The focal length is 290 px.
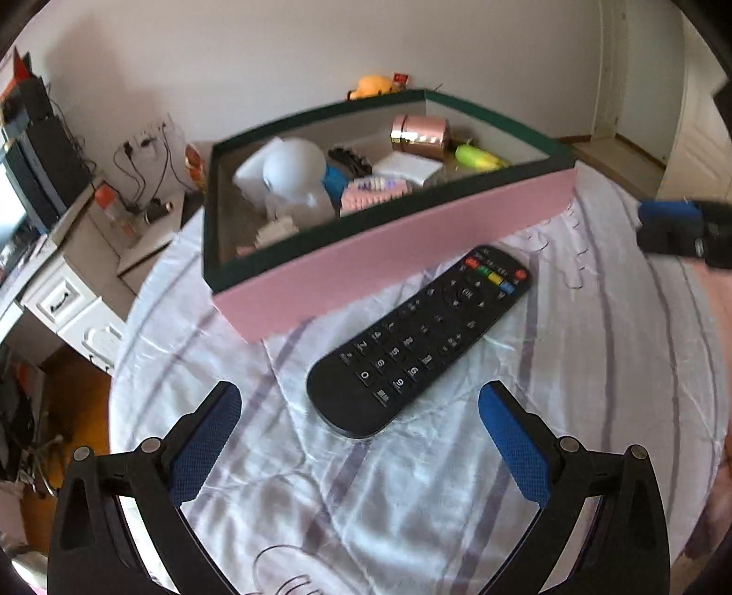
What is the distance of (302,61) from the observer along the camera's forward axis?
858 millimetres

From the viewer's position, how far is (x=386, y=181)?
0.687ft

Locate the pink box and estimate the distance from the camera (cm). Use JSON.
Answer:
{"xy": [391, 265], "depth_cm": 16.8}

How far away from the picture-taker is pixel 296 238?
0.132m

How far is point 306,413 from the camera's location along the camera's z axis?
0.134m

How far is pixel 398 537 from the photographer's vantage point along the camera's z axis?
0.091 metres

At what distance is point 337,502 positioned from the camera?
104 millimetres

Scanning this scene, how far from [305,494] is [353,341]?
0.079 m

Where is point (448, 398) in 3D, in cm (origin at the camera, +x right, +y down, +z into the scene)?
(4.0, 4.9, 13.1)

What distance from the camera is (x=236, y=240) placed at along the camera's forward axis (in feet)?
0.586

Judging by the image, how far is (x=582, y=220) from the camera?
199 millimetres

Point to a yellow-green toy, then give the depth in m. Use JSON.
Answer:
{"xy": [479, 157], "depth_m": 0.241}

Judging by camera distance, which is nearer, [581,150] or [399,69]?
[399,69]

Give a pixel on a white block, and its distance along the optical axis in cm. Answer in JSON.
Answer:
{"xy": [406, 168], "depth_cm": 22.1}

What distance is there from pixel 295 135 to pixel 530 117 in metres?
2.126

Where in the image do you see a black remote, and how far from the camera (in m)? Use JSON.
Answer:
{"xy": [418, 342], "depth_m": 0.138}

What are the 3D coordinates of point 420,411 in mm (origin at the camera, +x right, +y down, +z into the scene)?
(26, 54, 128)

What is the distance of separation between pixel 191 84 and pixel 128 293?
0.822 meters

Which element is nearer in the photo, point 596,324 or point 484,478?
point 484,478

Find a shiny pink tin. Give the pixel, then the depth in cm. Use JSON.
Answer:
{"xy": [420, 135], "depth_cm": 24.4}

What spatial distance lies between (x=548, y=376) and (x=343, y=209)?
0.548ft

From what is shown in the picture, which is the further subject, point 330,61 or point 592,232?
point 330,61
